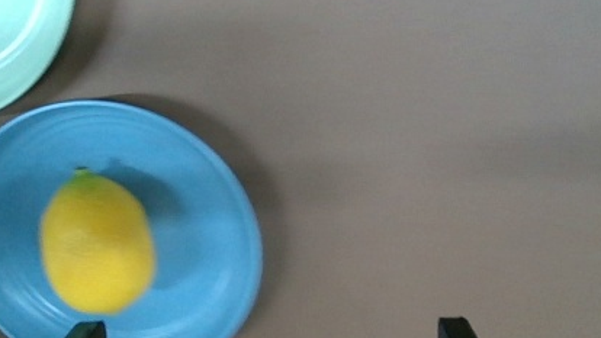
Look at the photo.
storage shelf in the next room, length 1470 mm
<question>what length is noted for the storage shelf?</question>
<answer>The storage shelf is noted as 1470 mm long.</answer>
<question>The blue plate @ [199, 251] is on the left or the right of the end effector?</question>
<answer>The lateral correction needed for the blue plate @ [199, 251] is to the left.</answer>
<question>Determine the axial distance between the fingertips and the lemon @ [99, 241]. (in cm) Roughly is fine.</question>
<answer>Ignoring sideways offset, the lemon @ [99, 241] is ahead of the fingertips along the tool axis by 15 cm.</answer>
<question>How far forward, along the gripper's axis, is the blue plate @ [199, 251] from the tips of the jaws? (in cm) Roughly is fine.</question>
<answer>Along where the gripper points, the separation between its tips and the blue plate @ [199, 251] is 20 cm.</answer>
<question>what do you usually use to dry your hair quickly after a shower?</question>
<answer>a hair dryer</answer>
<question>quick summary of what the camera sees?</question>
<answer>A yellow lemon sits on a blue plate on a grey-brown surface, with part of a pale mint-green dish at the top left and two dark gripper tips at the bottom edge.</answer>
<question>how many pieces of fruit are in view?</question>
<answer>just one</answer>
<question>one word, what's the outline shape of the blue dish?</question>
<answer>round</answer>
